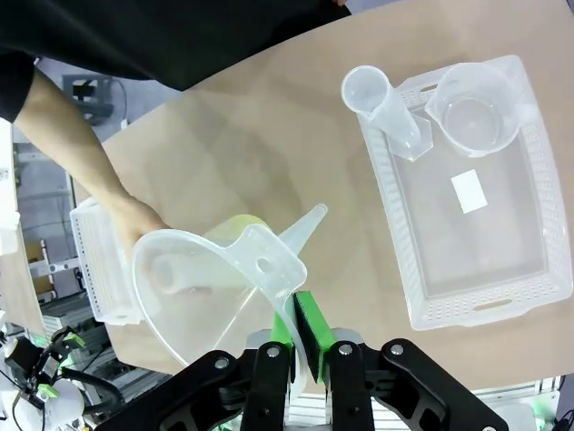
<question>Pixel (127, 48) — depth?
A: 0.212 m B: 0.770 m C: 0.404 m D: 1.467 m</question>
<answer>C</answer>
<question>In this image, which is closer: pixel (28, 280) or pixel (523, 381)?
A: pixel (523, 381) B: pixel (28, 280)</question>
<answer>A</answer>
<question>I'm checking: pixel (72, 220) further than 0.5 m from the camera?
A: Yes B: No</question>
<answer>A</answer>
<question>Judge whether pixel (503, 250) lies more than 0.8 m away from the camera.
A: Yes B: No</question>
<answer>B</answer>
<question>What distance separates pixel (414, 21) from the camera?
A: 0.714 m B: 0.394 m C: 2.347 m D: 1.295 m</question>
<answer>B</answer>
